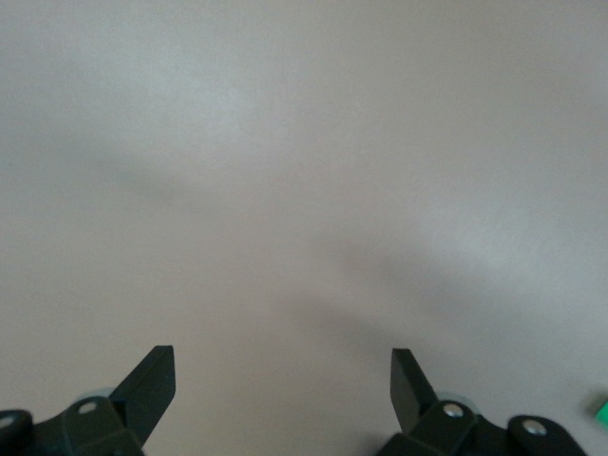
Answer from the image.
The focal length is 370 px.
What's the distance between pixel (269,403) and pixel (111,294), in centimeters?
22 centimeters
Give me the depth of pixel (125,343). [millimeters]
415 millimeters
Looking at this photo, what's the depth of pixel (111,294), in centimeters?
41 centimeters
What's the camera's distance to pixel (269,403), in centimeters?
42 centimeters
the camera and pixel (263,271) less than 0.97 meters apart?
yes
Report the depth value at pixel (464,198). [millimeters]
385 millimeters
